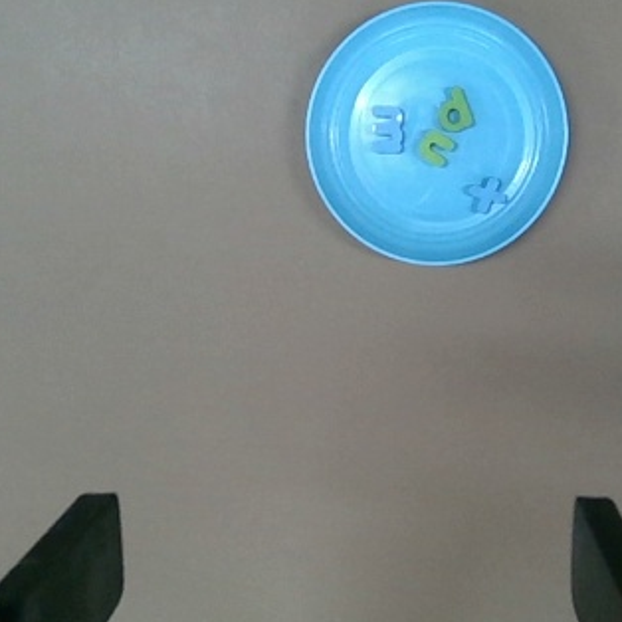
The real-world width of the blue plate is close to 19.8 centimetres.
The estimated depth of the blue plate from the camera is 60.0 centimetres.
